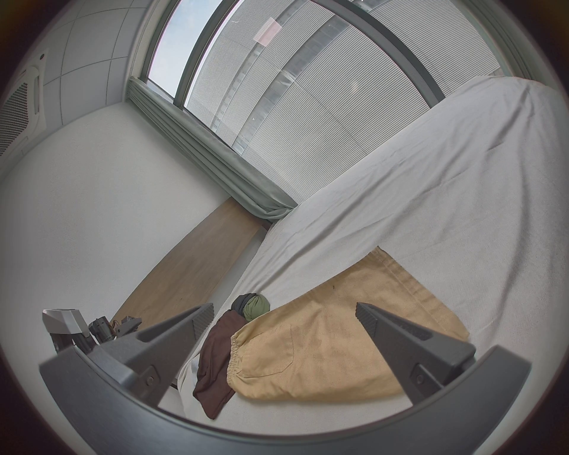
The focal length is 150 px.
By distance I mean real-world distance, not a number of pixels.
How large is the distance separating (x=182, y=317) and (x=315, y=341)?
278 millimetres

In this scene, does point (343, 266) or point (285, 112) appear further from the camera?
point (285, 112)

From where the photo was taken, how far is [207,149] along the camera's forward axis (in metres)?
1.143

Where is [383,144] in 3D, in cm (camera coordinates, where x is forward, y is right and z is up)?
(73.2, 58.4, 48.9)

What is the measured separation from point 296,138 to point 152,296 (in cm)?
141.6

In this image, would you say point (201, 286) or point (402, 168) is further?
point (201, 286)

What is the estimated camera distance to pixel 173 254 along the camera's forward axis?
870 millimetres

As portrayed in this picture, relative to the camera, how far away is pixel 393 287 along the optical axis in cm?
21.6

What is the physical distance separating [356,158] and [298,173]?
0.466m

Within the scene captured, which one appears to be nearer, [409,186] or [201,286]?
[409,186]

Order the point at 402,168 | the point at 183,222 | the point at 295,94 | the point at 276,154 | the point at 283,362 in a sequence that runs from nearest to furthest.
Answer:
the point at 283,362 < the point at 402,168 < the point at 295,94 < the point at 183,222 < the point at 276,154

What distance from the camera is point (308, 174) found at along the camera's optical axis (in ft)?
3.889

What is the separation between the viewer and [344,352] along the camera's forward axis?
186 mm

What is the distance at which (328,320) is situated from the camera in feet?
0.903

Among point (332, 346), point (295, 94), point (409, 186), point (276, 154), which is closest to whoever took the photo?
point (332, 346)

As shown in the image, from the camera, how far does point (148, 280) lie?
0.706m

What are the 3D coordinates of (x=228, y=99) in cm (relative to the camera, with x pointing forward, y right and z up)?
(100.5, -45.6, 106.1)

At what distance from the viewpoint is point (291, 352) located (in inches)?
10.45

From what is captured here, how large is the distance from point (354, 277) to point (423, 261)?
0.458 ft

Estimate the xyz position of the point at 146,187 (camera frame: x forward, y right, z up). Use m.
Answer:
(0.953, -1.103, 0.320)

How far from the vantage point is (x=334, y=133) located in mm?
928

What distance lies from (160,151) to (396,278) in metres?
1.859

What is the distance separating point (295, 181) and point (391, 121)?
2.765 feet
